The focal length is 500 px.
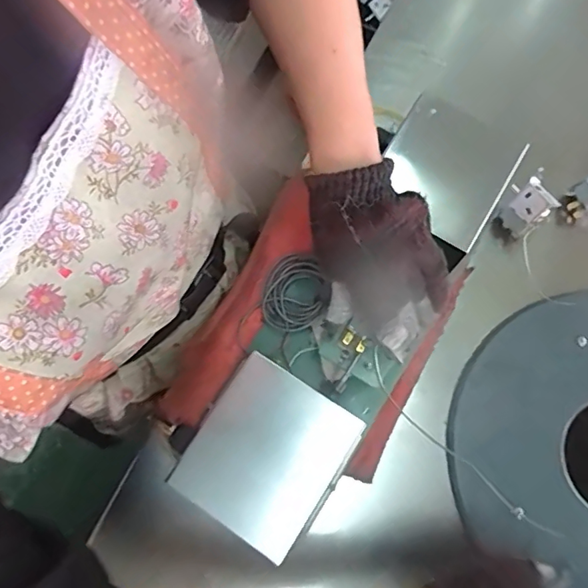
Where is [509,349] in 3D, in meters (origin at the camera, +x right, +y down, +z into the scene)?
(0.211, 0.054, 0.490)

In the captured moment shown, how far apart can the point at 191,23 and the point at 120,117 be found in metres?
0.064

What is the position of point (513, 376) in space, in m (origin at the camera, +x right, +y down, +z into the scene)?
(0.215, 0.081, 0.491)

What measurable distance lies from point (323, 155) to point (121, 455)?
41.5 cm

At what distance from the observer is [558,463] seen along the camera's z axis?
481 mm

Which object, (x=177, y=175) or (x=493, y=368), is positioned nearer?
(x=177, y=175)

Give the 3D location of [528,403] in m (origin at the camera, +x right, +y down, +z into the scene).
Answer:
(0.231, 0.107, 0.493)

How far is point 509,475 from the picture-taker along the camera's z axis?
477 mm

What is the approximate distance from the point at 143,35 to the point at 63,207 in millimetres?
96

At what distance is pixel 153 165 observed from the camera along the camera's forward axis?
0.281 m

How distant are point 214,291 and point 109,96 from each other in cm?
22.5

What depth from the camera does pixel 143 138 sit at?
26.8 cm

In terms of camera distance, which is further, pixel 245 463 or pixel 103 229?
pixel 245 463

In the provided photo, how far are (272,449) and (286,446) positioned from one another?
0.057 ft

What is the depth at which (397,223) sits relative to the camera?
377mm

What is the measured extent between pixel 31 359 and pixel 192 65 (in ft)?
0.600

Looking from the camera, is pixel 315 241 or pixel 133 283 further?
pixel 315 241

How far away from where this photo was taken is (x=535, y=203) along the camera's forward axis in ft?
1.607

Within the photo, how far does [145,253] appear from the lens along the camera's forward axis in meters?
0.298

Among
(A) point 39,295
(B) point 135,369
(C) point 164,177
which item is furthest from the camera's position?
(B) point 135,369

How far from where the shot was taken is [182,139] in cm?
29.2

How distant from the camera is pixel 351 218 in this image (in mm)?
380

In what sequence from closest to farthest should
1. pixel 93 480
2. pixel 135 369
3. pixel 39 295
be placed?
pixel 39 295, pixel 135 369, pixel 93 480
